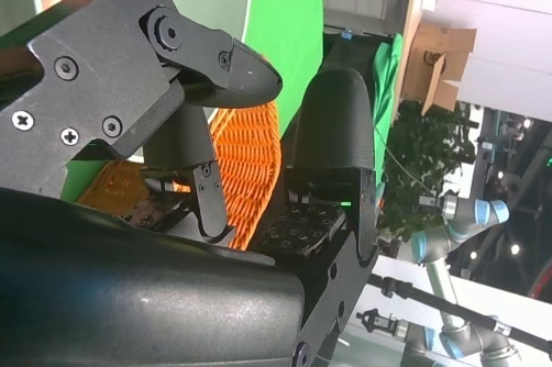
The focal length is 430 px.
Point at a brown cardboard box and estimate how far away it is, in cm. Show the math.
Pixel: (441, 49)
Opposite edges: (426, 111), (447, 28)
Span in pixels = sqrt((447 - 426)^2 + (111 - 28)^2) = 86 px
Physical span ≈ 46.5 cm
Depth = focal length * physical span / span in pixels = 430 * 46.5 / 86 = 232.5 cm
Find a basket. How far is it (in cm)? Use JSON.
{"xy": [245, 134], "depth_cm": 48.0}
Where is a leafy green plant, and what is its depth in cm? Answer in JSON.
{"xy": [431, 145], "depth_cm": 429.4}
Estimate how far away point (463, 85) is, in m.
2.661
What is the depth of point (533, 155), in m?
4.977
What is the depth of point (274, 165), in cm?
50.3
